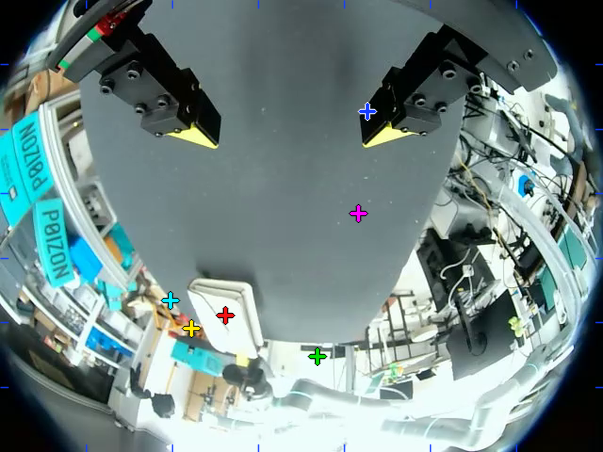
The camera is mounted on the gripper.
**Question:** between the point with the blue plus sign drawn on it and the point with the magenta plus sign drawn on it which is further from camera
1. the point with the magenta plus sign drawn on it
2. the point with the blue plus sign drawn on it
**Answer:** 1

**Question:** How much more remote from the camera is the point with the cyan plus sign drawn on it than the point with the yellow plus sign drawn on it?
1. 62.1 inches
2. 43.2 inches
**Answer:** 2

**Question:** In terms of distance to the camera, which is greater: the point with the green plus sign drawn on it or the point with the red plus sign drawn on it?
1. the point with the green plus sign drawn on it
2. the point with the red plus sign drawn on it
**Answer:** 1

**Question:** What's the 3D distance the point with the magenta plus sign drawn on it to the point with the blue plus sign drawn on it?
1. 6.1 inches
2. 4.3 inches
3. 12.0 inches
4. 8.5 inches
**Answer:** 4

